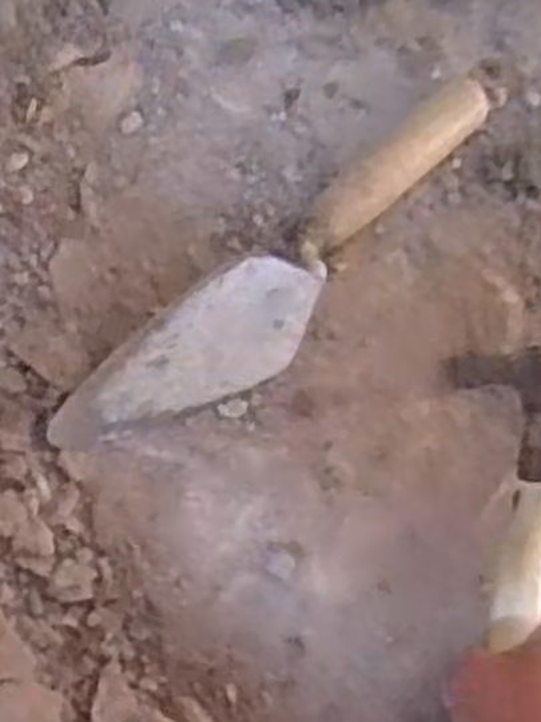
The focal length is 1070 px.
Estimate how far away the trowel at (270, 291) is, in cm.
57.7
